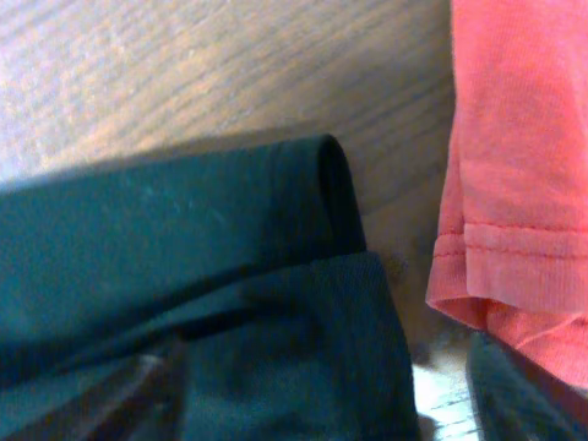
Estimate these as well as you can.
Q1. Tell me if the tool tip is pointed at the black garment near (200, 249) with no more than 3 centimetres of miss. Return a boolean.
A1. False

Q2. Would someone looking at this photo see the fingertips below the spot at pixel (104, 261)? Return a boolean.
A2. True.

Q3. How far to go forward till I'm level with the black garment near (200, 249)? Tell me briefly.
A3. 4.8 centimetres from the fingertips.

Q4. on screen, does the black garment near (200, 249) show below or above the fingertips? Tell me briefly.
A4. In the image, the black garment near (200, 249) is above the fingertips.

